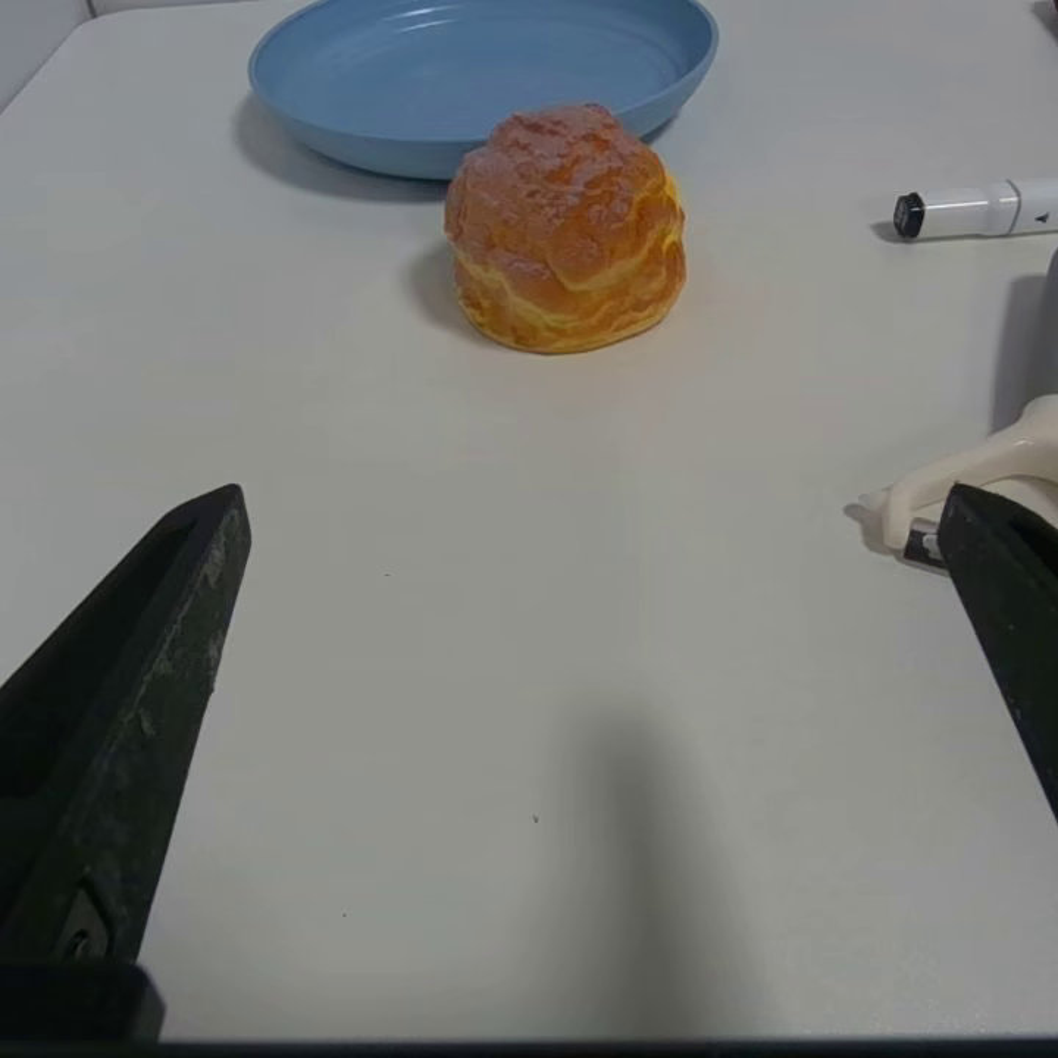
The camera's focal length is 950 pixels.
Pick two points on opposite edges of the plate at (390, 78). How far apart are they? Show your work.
Real size ≈ 18.0 cm
Opposite edges: (253, 89), (694, 89)
Apparent size = 694 - 253 = 441 px
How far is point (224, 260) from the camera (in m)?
0.345
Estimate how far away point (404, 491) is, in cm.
25.3
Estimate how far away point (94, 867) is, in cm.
7.6
